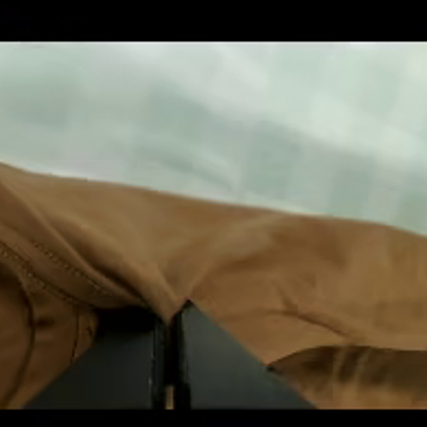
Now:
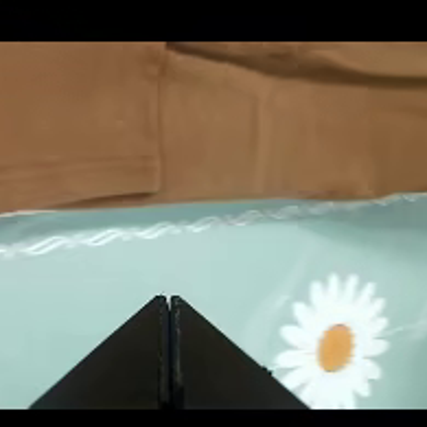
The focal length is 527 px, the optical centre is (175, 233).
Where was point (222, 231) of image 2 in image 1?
out of view
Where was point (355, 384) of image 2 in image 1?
out of view
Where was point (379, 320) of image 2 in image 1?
out of view
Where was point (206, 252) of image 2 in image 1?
out of view
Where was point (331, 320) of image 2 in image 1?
out of view
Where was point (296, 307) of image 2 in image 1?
out of view
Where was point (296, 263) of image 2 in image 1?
out of view
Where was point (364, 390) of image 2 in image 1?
out of view
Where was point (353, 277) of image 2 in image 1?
out of view
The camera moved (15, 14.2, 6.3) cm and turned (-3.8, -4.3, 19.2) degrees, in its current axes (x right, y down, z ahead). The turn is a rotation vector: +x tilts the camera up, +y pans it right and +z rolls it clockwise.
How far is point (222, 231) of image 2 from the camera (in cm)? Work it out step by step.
Same point in image 1: out of view, so can't triangulate
Depth ≈ 36.2 cm
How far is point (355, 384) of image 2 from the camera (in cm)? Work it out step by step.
Same point in image 1: out of view, so can't triangulate
Depth ≈ 43.7 cm
